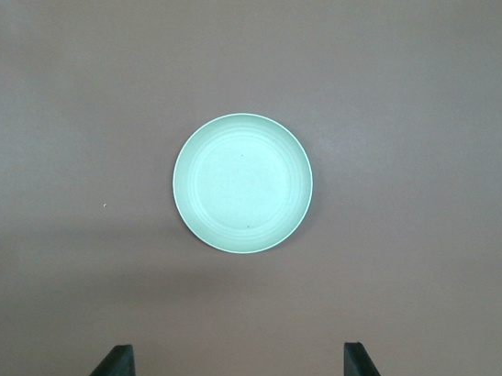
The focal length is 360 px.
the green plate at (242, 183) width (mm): 225
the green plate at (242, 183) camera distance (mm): 589
